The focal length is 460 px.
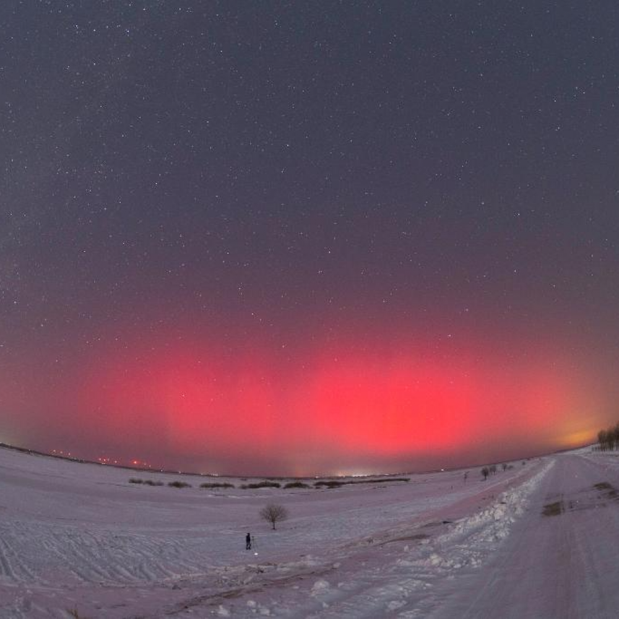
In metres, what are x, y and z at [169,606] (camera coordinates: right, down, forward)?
(-3.24, 6.86, 10.73)

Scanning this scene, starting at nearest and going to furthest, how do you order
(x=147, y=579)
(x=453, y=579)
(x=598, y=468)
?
(x=453, y=579) < (x=147, y=579) < (x=598, y=468)

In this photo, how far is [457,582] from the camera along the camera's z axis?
959cm

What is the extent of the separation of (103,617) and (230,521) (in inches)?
1012

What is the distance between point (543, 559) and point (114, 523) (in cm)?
2788

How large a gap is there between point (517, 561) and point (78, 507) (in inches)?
1429

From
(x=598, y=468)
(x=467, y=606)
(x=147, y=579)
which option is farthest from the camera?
(x=598, y=468)

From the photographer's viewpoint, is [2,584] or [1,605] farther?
[2,584]

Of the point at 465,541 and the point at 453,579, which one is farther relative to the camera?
the point at 465,541

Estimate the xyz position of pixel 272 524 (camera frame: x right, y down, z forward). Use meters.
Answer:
(-2.53, 14.54, 31.34)

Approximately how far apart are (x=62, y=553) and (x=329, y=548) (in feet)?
38.9

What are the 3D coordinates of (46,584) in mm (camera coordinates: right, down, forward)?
(-8230, 8597, 14492)

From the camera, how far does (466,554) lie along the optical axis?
41.4ft

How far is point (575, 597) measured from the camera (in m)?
7.88

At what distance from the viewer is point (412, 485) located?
7788 cm

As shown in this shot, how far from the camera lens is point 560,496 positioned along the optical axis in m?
27.1

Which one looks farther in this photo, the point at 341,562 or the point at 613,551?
the point at 341,562

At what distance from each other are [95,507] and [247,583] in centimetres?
3088

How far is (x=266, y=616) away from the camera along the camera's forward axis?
8609mm

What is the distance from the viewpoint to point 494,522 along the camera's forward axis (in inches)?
735

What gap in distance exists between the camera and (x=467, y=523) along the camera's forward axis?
1956 centimetres

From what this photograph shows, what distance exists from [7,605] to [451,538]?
42.1 feet

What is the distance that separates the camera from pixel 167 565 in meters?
19.0
